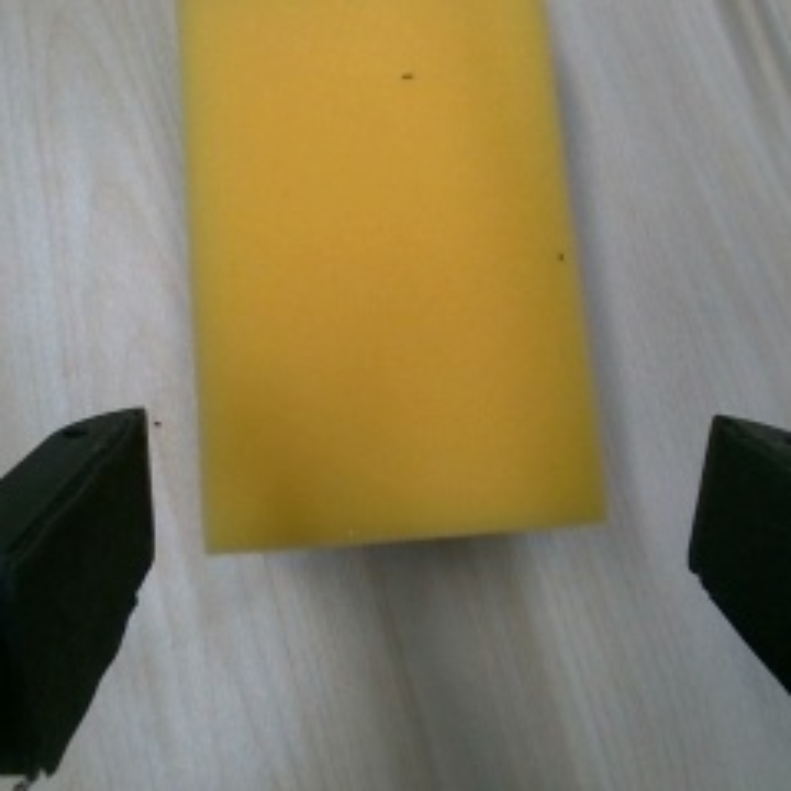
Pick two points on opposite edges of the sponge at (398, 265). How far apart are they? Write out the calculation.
Physical span ≈ 6.8 cm
Edges: (194, 277), (575, 255)
Apparent span = sqrt((575 - 194)^2 + (277 - 255)^2) = 382 px
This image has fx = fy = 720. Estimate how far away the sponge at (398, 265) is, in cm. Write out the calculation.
Depth = focal length * physical span / apparent span = 720 * 6.8 / 382 = 12.8 cm
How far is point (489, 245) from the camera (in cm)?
12.4
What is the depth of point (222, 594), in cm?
15.5
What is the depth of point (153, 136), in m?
0.17
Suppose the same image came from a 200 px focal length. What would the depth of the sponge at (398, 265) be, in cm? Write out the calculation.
Depth = focal length * physical span / apparent span = 200 * 6.8 / 382 = 3.6 cm
